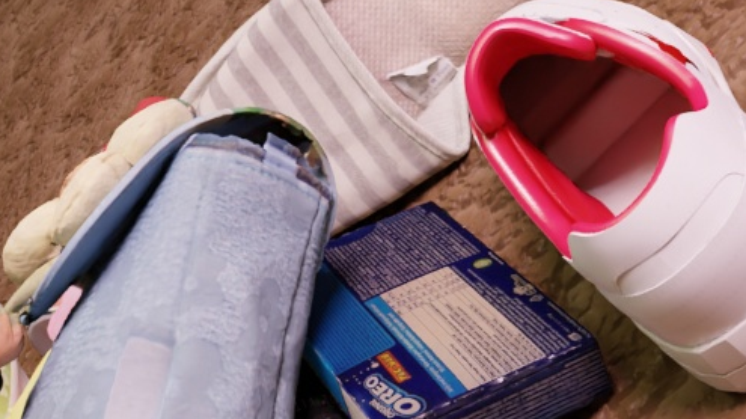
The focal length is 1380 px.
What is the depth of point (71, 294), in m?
0.785
